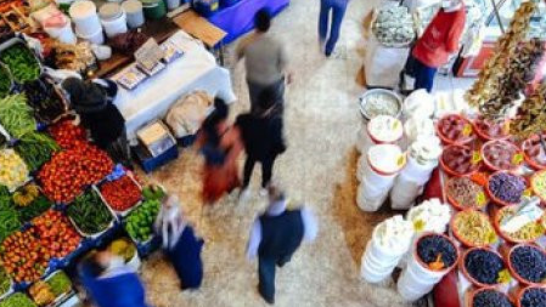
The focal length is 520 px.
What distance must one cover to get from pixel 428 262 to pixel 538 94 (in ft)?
6.11

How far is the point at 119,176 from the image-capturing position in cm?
584

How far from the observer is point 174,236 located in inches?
192

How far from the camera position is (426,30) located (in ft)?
22.5

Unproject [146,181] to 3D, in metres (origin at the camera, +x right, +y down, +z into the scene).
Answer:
(-1.67, 0.37, 6.66)

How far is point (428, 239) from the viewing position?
5396 millimetres

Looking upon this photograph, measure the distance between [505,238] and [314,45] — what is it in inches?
170

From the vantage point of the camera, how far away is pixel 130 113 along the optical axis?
638cm

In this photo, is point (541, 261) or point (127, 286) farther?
point (541, 261)

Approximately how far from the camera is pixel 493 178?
18.8ft

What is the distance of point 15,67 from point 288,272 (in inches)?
158

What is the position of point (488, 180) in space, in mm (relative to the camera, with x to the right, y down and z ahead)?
(2266, 296, 5743)

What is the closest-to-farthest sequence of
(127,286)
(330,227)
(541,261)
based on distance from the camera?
(127,286)
(541,261)
(330,227)

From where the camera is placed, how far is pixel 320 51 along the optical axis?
8.26 meters

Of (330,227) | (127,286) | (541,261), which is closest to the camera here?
(127,286)

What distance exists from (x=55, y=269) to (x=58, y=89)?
7.11 feet

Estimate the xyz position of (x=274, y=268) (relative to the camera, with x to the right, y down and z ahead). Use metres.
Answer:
(0.00, 1.21, 5.36)

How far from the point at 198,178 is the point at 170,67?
1514mm

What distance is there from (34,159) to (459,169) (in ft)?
15.6

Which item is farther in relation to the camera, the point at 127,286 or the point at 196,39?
the point at 196,39

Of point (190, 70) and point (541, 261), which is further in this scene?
point (190, 70)

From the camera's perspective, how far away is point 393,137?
20.4ft

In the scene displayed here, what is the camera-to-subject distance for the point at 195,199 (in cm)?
661
